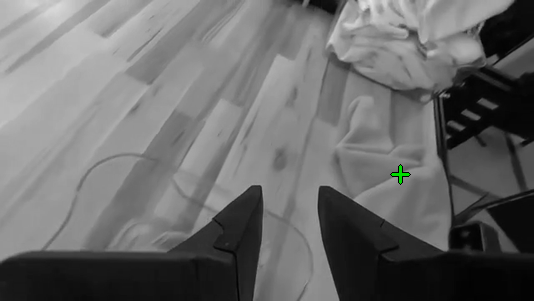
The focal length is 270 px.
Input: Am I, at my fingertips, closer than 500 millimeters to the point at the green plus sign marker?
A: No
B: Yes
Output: B
